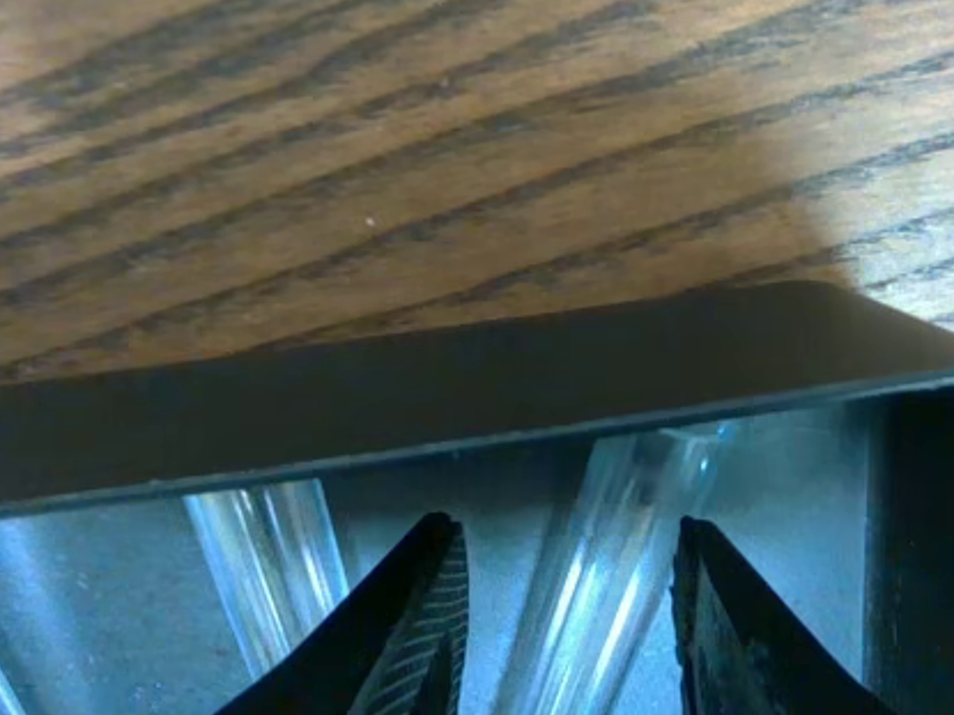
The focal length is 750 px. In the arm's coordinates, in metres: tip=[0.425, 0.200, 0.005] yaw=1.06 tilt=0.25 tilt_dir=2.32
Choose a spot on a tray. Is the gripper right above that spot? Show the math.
Tray: at (522, 380)
Where the gripper would land: (573, 495)
Offset right in the picture ~ -0.004 m
Offset up in the picture ~ 0.032 m
Picture right, in the arm's axes = (cos(yaw), sin(yaw)) = (cos(1.06), sin(1.06)) = (0.489, 0.872)
Picture up, in the arm's axes = (-sin(yaw), cos(yaw)) = (-0.872, 0.489)
Move = offset right * picture right + offset up * picture up = -0.004 * (0.489, 0.872) + 0.032 * (-0.872, 0.489) = (-0.030, 0.012) m
New position = tip + move = (0.425, 0.200) + (-0.030, 0.012) = (0.395, 0.212) m
Distance to move = sqrt((-0.030)**2 + 0.012**2) = 0.032 m
Lined up (within 0.02 m)? 0.032 >= 0.02, so no
